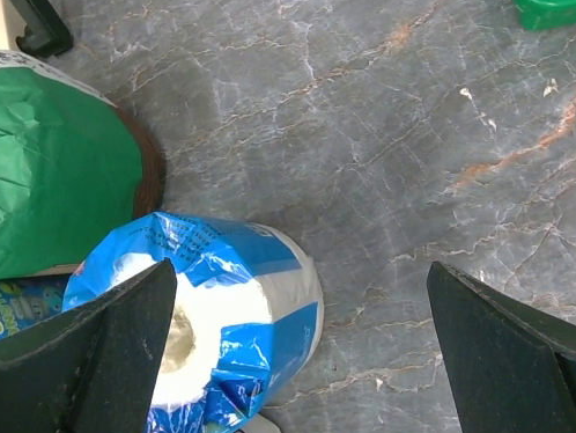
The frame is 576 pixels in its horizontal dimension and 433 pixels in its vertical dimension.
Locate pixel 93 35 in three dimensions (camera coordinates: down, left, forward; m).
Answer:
(-0.142, 0.153, 0.357)

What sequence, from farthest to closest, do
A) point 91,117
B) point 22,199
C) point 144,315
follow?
point 91,117 → point 22,199 → point 144,315

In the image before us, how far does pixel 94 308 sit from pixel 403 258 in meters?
0.210

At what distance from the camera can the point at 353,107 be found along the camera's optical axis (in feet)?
0.962

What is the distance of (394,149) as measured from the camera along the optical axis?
284 millimetres

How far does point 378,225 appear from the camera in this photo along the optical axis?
285mm

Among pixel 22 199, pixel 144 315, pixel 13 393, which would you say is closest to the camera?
pixel 13 393

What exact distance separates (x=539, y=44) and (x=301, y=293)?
20.4 centimetres

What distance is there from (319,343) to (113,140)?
181 millimetres

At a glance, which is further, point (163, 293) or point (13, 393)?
point (163, 293)

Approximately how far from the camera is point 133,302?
0.378ft

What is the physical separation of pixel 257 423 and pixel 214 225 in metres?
0.143

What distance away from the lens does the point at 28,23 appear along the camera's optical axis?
1.114 feet

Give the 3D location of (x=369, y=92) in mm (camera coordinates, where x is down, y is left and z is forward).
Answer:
(-81, -53, 291)

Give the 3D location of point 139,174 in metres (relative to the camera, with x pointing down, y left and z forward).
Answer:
(-0.028, 0.098, 0.304)

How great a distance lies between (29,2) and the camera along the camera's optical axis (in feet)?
1.084

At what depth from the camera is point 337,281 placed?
291 millimetres

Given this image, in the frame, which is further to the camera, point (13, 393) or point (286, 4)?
point (286, 4)

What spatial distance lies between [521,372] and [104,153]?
24.6cm

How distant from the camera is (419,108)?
11.05 inches

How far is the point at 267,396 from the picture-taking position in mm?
208

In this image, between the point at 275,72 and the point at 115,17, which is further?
the point at 115,17

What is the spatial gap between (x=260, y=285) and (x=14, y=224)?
12.8 centimetres
